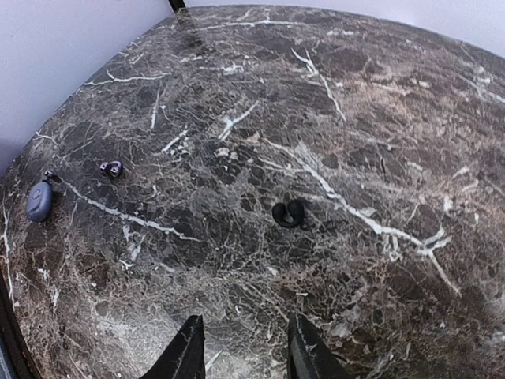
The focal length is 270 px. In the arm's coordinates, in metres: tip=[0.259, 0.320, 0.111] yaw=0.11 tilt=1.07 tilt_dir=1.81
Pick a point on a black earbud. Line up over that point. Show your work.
Black earbud: pixel (295, 209)
Where the gripper would land: (278, 339)
Offset right in the image: about 0.021 m
Offset up in the image: about 0.097 m
Image right, in the arm's axes = (cos(yaw), sin(yaw)) = (cos(0.11), sin(0.11)) = (0.994, 0.110)
Image up, in the arm's axes = (-sin(yaw), cos(yaw)) = (-0.110, 0.994)
Move = offset right * image right + offset up * image up = 0.021 * (0.994, 0.110) + 0.097 * (-0.110, 0.994) = (0.010, 0.099) m
Goal = tip + move = (0.259, 0.320) + (0.010, 0.099) = (0.269, 0.419) m
Length of the move = sqrt(0.010^2 + 0.099^2) = 0.100 m
Lined up already (within 0.02 m)? 0.100 >= 0.02, so no
